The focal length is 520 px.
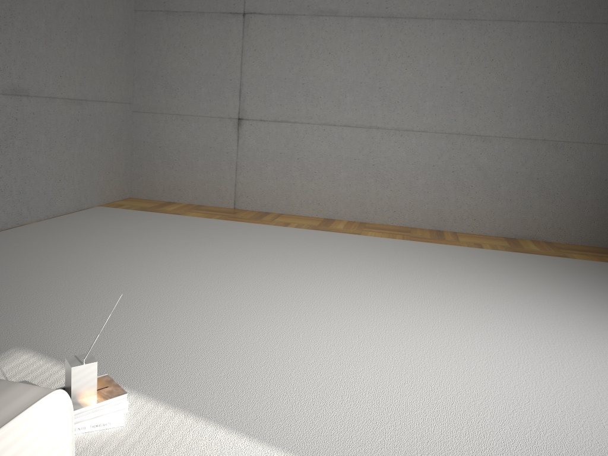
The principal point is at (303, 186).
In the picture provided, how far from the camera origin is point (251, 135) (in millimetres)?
6260

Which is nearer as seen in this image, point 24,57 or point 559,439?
point 559,439

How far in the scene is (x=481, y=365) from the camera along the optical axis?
2609mm

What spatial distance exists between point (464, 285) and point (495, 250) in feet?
4.51

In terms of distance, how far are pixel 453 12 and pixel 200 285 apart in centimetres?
403

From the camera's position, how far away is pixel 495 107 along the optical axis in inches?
223

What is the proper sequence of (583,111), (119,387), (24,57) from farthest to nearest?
(583,111) > (24,57) > (119,387)

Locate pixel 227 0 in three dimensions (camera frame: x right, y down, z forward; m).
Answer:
(-0.90, -2.17, 6.14)

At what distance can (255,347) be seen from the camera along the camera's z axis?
2.64 meters

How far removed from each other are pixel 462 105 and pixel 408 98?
59 cm

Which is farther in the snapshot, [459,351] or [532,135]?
[532,135]

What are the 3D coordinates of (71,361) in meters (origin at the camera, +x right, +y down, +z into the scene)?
(-0.85, 0.64, 1.91)

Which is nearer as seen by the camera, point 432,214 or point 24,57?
point 24,57

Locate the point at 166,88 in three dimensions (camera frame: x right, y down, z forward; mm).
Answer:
(-1680, -1189, 6416)

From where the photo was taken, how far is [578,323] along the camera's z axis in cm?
327

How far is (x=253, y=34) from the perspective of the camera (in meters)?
6.11

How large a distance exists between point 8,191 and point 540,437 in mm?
4496

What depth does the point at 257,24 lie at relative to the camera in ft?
20.0

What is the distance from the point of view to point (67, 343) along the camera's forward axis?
2.55 metres

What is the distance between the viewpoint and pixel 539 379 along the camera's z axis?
2.50 meters

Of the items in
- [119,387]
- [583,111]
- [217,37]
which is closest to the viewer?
[119,387]

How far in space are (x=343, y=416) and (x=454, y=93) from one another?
438 cm

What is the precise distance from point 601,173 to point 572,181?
0.30 m
